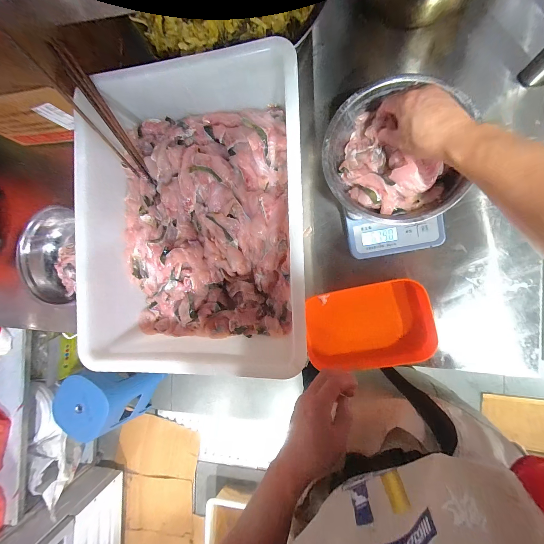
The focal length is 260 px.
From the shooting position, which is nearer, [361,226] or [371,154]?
[371,154]

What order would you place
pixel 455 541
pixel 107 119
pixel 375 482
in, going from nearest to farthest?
pixel 455 541
pixel 375 482
pixel 107 119

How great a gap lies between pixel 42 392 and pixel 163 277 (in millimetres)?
1182

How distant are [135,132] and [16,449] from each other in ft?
4.574

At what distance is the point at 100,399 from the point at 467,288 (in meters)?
1.349

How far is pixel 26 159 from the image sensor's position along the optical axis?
690 millimetres

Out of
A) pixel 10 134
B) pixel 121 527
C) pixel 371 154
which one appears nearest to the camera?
pixel 371 154

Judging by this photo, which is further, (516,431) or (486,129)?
(516,431)

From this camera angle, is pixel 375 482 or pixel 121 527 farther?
pixel 121 527

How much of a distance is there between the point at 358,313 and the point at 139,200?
484mm

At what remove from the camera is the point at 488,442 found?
0.349 meters

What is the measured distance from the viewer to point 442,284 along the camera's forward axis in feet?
1.615

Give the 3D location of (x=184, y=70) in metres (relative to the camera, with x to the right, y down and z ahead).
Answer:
(-0.151, -0.348, 0.449)

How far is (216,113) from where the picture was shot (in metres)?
0.497

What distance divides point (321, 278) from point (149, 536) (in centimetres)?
174.4

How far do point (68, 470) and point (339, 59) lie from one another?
1.830 meters

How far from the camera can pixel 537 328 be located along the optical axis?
446mm

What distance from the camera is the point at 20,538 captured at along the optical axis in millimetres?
996

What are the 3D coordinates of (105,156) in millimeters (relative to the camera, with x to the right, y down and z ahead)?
(-305, -211, 477)

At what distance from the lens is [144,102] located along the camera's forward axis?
486 mm

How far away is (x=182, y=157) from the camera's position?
48.9 cm

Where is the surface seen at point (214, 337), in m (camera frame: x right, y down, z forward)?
(-0.109, 0.124, 0.494)

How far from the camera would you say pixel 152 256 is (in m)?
0.508
